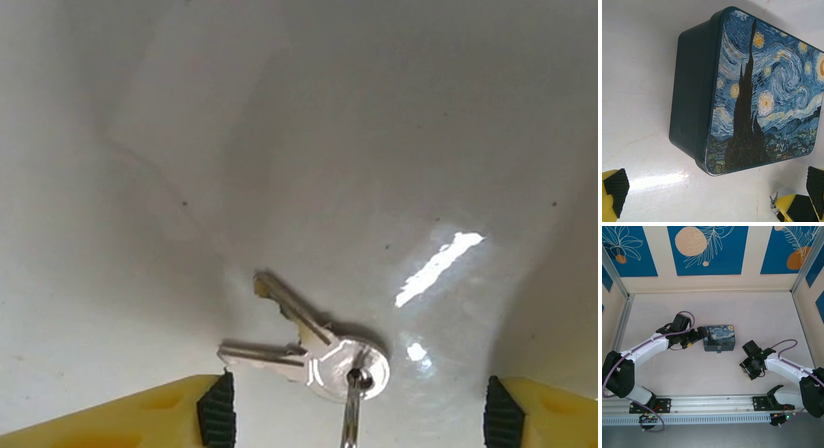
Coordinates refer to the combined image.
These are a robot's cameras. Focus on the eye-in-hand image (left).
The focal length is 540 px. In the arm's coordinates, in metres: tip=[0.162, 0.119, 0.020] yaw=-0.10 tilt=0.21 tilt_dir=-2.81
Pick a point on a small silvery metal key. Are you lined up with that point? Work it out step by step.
Small silvery metal key: at (311, 356)
Going straight down, the gripper lands at: (367, 380)
Gap right in the image ≈ -0.010 m
Gap up in the image ≈ 0.004 m
Image right, in the arm's axes = (cos(yaw), sin(yaw)) = (cos(-0.10), sin(-0.10)) = (0.995, -0.100)
Image up, in the arm's axes = (-sin(yaw), cos(yaw)) = (0.100, 0.995)
Move = gap right × image right + gap up × image up = -0.010 × (0.995, -0.100) + 0.004 × (0.100, 0.995) = (-0.010, 0.005) m
New position = tip + move = (0.162, 0.119) + (-0.010, 0.005) = (0.152, 0.124) m
Length of the move = √((-0.010)² + 0.005²) = 0.011 m
Lined up (within 0.02 m)? 0.011 < 0.02, so yes
